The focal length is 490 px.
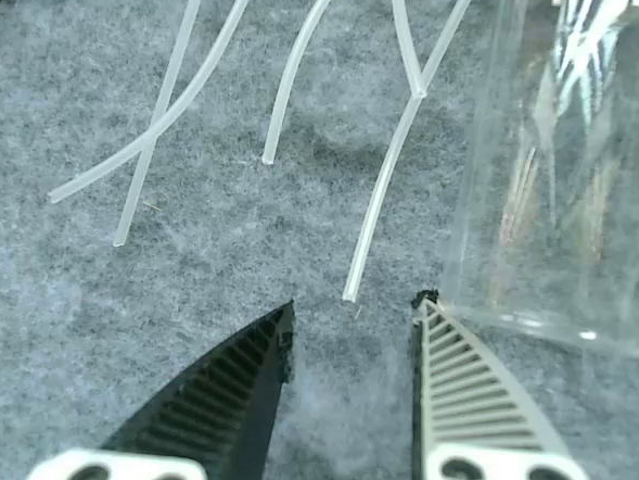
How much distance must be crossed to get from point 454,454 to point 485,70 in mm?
100

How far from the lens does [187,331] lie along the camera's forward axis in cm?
14.0

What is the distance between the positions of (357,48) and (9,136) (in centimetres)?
11.1

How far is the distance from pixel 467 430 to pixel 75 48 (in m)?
0.151

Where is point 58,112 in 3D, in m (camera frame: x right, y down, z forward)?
(-0.081, -0.039, 0.150)

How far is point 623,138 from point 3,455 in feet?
0.645

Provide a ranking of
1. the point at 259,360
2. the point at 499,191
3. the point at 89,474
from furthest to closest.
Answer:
the point at 499,191, the point at 259,360, the point at 89,474

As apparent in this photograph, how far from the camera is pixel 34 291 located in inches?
5.80

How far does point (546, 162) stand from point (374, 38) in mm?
57

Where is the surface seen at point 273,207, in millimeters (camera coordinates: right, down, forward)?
(-13, -9, 139)

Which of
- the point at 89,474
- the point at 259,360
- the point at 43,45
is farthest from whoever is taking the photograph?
the point at 43,45

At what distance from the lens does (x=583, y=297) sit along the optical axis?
127 mm

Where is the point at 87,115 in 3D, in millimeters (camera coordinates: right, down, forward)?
(-71, -38, 148)

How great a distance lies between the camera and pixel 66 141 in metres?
0.149

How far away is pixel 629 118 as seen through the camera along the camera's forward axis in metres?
0.128

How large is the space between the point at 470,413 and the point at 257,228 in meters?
0.075

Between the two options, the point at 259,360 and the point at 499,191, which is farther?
the point at 499,191

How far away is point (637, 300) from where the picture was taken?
12.5cm

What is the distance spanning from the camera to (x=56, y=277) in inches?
5.77

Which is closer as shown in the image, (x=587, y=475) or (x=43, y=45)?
(x=587, y=475)

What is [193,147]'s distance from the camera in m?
0.143

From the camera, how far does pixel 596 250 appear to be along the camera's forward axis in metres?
0.127
